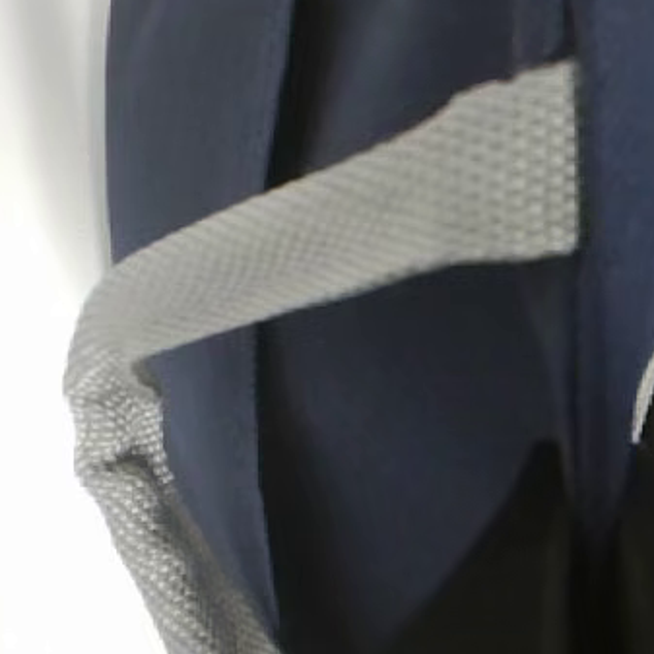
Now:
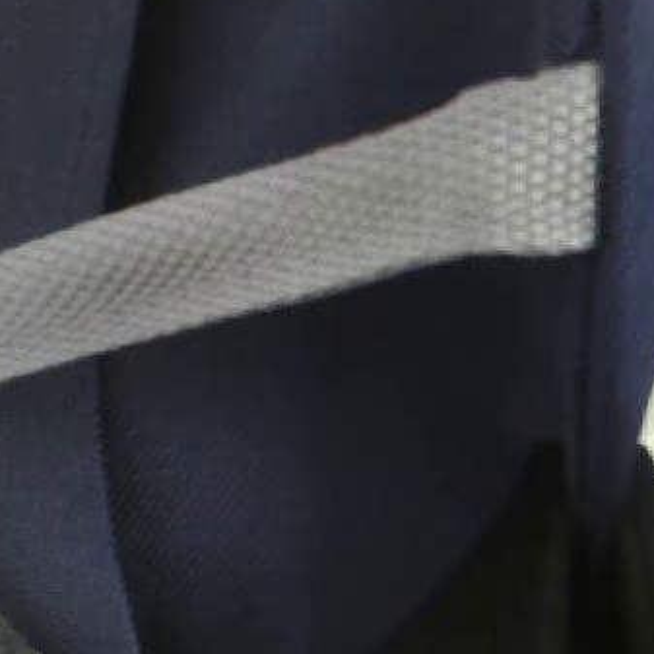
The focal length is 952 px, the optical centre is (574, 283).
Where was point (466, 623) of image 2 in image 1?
on the gripper
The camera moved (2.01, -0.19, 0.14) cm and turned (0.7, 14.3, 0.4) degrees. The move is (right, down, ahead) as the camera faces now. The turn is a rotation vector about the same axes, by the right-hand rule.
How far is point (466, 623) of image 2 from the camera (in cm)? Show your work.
Same point in image 1: it moves with the camera, so can't triangulate
Estimated depth ≈ 7.6 cm
